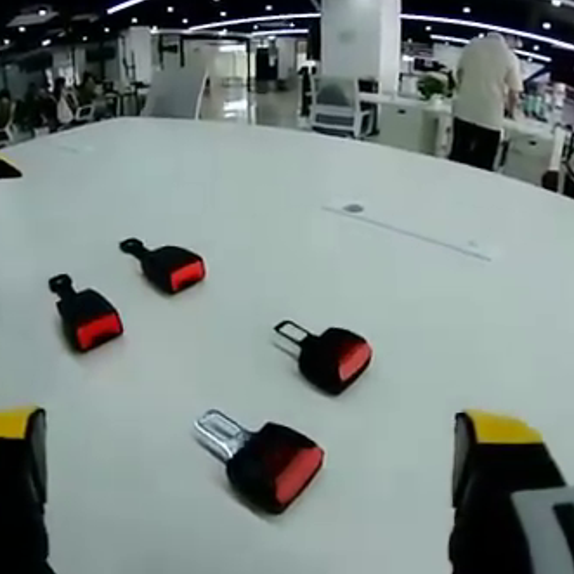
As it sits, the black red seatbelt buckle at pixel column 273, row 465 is 2.9 cm tall.
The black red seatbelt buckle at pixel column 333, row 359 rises 2.9 cm from the table.
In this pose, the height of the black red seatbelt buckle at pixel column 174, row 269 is 3.1 cm.
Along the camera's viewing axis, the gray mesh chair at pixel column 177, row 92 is 169.6 cm out.
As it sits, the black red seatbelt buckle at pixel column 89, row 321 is 3.1 cm tall.
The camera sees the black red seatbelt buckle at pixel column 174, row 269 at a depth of 38.7 cm.
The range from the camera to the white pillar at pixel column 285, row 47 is 559.9 cm.
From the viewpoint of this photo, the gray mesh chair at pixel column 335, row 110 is 291.9 cm away.
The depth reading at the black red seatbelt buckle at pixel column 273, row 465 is 18.9 cm.
